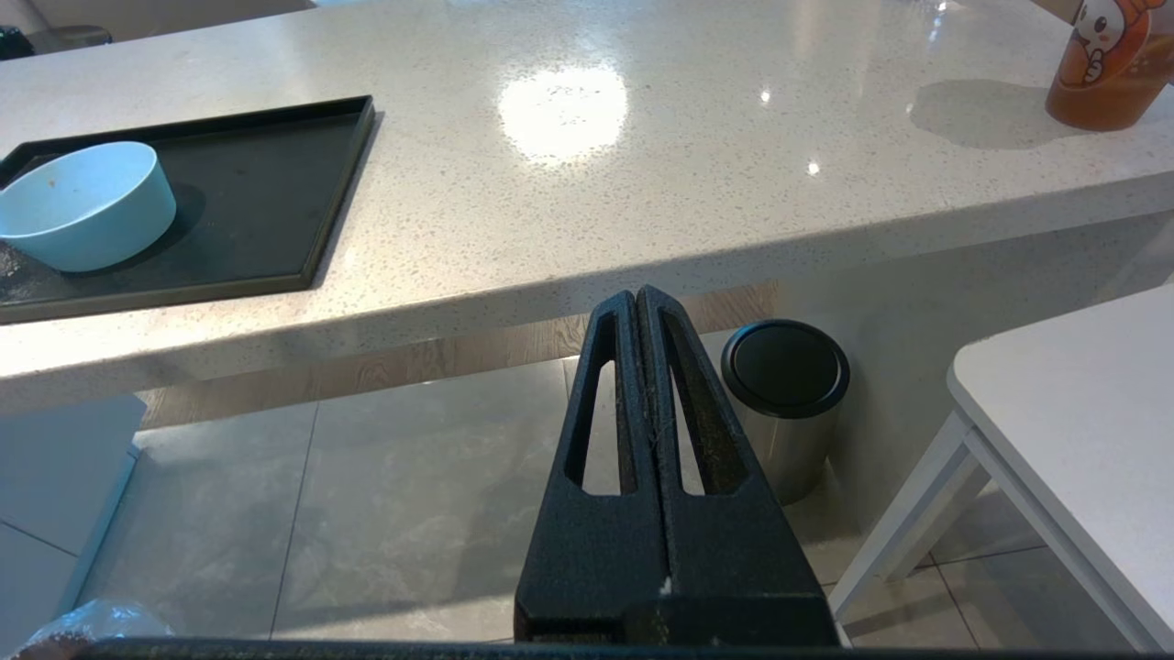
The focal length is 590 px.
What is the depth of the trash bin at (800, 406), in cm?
103.8
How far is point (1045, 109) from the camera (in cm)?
45.5
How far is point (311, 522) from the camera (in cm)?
119.8
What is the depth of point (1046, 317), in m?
0.573
